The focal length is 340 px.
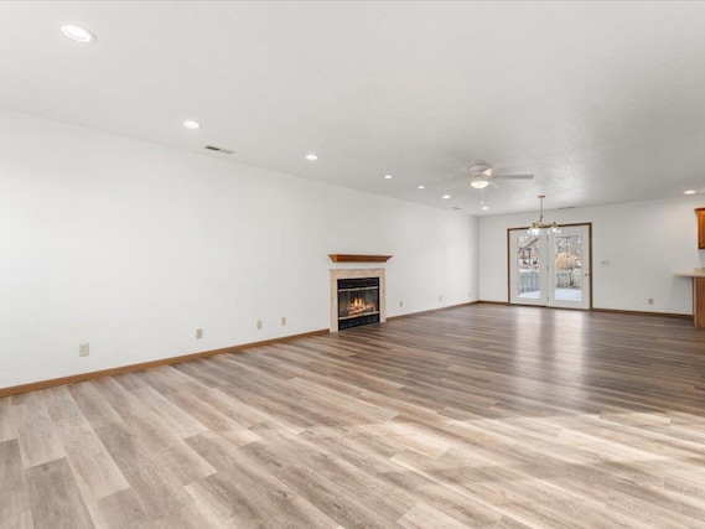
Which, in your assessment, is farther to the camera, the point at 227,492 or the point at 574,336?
the point at 574,336

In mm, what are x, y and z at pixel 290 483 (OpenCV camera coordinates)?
(-347, 1223, 1913)

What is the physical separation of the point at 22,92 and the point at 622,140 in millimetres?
5972

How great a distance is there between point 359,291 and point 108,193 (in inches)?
172

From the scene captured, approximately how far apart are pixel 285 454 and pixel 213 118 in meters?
3.07

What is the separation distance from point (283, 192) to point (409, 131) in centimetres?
245

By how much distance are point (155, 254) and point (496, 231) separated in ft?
29.6

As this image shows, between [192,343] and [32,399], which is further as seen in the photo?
[192,343]

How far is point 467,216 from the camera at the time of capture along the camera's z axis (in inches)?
398

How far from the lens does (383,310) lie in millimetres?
7176

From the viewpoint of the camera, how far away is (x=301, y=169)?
5.21 meters

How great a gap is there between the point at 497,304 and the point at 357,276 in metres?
5.49

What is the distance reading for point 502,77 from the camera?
2.65 meters

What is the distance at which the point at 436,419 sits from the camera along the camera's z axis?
106 inches

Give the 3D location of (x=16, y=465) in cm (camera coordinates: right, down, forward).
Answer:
(-207, 124, 209)

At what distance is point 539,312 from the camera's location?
8383mm

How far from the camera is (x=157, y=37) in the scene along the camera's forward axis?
218 centimetres

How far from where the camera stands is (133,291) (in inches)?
155

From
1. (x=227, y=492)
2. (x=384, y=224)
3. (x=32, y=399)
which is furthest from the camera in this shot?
(x=384, y=224)

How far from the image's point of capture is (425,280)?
8446 mm

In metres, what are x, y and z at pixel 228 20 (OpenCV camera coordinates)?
(-0.74, -1.45, 2.03)

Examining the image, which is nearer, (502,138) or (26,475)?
(26,475)

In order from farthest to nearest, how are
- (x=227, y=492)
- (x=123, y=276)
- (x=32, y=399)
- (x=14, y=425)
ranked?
1. (x=123, y=276)
2. (x=32, y=399)
3. (x=14, y=425)
4. (x=227, y=492)
